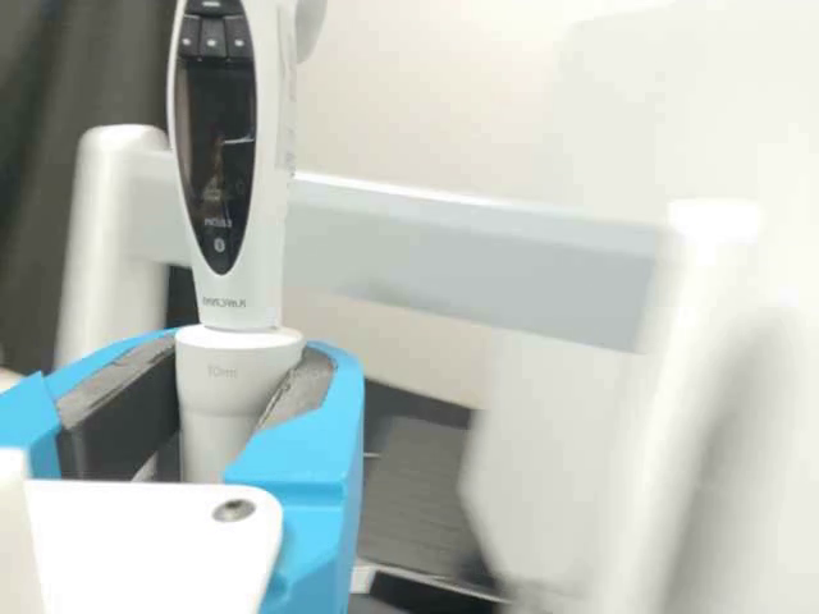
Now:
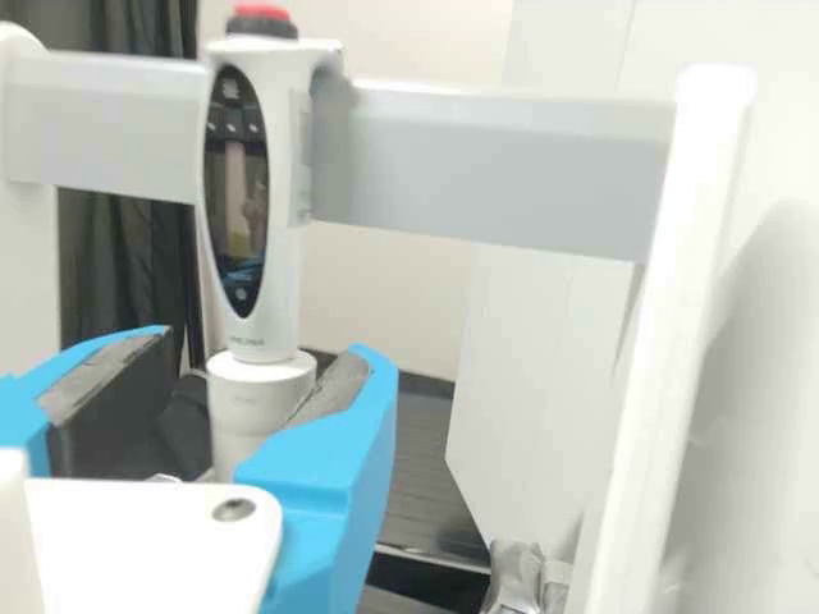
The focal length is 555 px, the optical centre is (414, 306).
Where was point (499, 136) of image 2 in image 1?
[524, 242]
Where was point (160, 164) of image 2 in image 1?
hidden
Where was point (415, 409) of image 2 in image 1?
[431, 436]
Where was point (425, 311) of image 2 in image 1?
[447, 339]
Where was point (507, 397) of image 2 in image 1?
[526, 438]
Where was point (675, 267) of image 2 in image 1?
[669, 357]
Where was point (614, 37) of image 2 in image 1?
[627, 130]
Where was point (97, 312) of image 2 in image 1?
hidden
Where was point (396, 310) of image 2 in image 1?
[418, 337]
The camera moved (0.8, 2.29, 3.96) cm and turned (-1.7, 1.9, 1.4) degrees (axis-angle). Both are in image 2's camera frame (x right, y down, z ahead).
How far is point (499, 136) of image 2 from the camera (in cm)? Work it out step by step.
In image 1: (524, 242)
Lens distortion: small
With the camera's turn undone = (524, 242) rotated by (1.7, -1.9, -1.4) degrees = (504, 223)
Parallax in y = 223 - 136 = 87 px
Pixels from centre = 223 - 306 = -83 px
Depth = (focal length × move down - pixels from centre × move ahead) / parallax = (555 × 2.29 - (-83) × 3.96) / 87 = (1270.95 - (-328.68)) / 87 = 1599.63 / 87 = 18.4 cm
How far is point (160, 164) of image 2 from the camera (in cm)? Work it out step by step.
In image 1: hidden, so can't triangulate
Depth ≈ 21.6 cm
